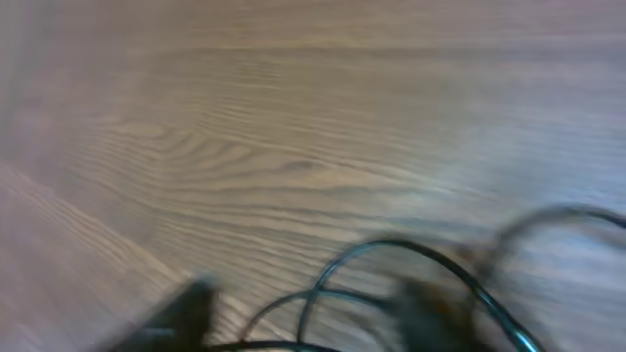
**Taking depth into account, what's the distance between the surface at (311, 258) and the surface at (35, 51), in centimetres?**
approx 67.5 cm

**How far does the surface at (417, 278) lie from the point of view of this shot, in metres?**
I'd say 0.187 m.

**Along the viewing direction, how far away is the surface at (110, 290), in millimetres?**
Roughly 329 mm.

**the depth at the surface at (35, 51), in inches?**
The depth is 22.6 in.

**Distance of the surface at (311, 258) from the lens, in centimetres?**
I'd say 22.3 cm.

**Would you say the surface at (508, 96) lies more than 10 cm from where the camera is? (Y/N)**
Y

